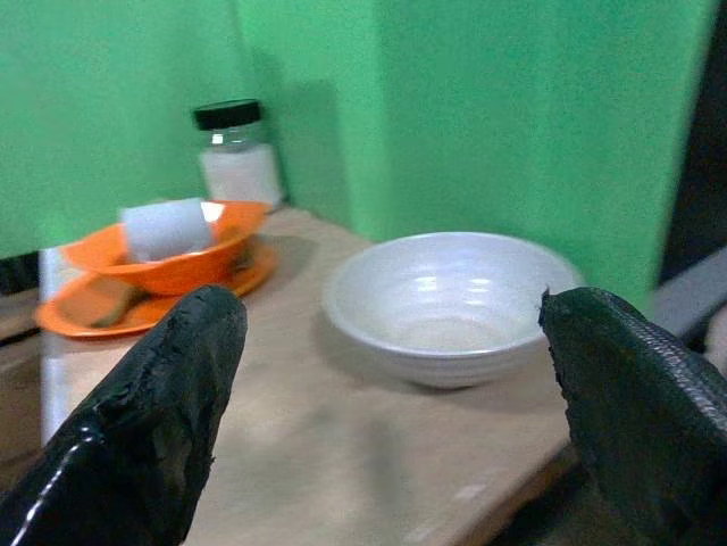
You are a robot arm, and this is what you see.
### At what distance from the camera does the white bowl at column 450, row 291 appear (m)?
0.356 m

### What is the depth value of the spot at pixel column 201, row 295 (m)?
0.087 m

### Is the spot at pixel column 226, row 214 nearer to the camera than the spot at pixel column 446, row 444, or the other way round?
the spot at pixel column 446, row 444

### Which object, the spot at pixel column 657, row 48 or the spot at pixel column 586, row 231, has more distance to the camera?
the spot at pixel column 586, row 231

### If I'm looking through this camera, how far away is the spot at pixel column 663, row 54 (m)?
0.234 m

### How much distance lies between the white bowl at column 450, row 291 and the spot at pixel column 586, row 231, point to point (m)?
0.106 m

